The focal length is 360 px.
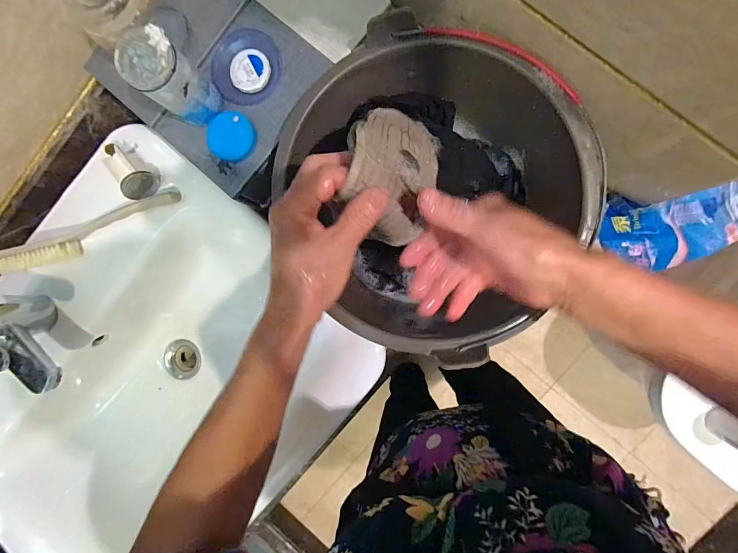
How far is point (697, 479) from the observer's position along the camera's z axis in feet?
3.459

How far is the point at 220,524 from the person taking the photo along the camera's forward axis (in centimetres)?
24.9

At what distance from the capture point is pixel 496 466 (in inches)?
12.82

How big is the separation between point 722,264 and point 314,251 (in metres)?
1.011

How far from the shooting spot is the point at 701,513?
1063 millimetres

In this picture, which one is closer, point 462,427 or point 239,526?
point 239,526

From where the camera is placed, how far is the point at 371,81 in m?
0.362

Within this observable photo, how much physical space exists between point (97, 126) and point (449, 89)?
44.5cm

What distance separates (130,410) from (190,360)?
0.107 metres

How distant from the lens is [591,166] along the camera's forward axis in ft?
0.979

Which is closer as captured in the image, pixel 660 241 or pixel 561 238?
pixel 561 238

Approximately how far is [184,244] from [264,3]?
0.288 m

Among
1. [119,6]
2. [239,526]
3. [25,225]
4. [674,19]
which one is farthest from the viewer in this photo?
[25,225]

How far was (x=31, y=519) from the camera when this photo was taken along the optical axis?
48.6cm

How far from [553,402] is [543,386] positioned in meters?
0.060

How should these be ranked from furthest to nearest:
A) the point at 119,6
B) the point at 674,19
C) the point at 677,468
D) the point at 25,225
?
the point at 677,468 > the point at 25,225 > the point at 119,6 > the point at 674,19

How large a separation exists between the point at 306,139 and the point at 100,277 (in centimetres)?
32.0

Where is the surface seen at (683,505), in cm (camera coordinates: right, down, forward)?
(95.8, 69.7, 109.7)

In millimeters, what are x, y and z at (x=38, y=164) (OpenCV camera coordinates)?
(-416, -140, 453)

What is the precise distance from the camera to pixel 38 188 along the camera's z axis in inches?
18.50

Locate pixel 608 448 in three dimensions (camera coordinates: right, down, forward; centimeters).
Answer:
(74.5, 53.6, 112.1)

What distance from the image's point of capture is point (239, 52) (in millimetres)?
362
